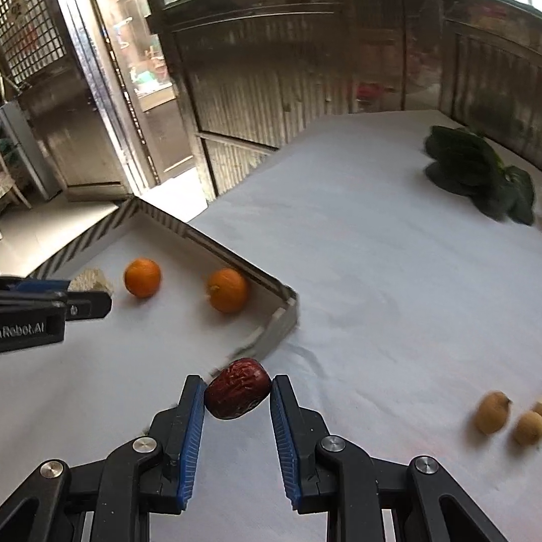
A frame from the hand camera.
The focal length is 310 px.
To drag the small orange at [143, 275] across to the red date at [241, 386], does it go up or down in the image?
down
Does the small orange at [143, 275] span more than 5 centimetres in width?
no
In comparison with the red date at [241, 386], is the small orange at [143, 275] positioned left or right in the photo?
left
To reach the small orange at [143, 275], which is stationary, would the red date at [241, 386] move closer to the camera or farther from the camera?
farther
